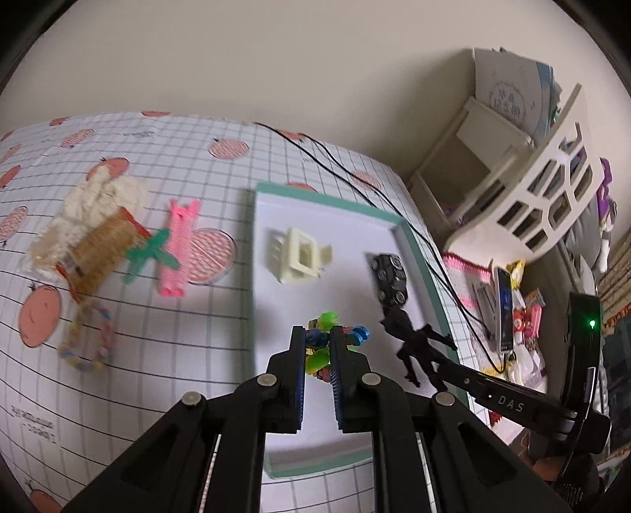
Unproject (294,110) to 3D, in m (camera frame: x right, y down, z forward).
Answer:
(-0.042, -0.343, 0.433)

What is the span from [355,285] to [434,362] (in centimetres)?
12.2

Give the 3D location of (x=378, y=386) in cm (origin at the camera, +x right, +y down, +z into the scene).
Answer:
(2.1, 3.9, 7.3)

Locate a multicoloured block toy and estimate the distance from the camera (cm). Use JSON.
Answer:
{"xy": [322, 339], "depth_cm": 11.9}

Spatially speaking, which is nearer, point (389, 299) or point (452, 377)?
point (452, 377)

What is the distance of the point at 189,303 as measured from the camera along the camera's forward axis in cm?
19.3

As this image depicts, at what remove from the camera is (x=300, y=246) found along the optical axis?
23.6 cm

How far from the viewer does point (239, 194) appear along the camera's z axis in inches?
11.38

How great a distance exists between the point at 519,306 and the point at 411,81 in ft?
1.98

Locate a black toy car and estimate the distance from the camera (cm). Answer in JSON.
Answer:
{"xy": [391, 278], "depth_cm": 27.2}

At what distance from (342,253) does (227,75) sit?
16.58 inches

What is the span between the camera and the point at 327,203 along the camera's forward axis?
0.31 meters

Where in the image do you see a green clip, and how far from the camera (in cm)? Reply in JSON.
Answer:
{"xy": [148, 255], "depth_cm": 17.3}

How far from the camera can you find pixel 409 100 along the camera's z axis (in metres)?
0.42

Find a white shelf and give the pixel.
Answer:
(552, 178)

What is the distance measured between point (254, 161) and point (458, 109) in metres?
0.52

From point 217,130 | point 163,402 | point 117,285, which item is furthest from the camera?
point 217,130

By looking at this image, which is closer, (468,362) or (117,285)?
(117,285)

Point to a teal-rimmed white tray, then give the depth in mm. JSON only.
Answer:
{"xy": [411, 242], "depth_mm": 338}

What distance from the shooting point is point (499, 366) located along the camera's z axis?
1.059ft

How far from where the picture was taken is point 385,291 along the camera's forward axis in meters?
0.27

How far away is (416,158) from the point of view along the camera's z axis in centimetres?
56.1

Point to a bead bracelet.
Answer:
(87, 339)
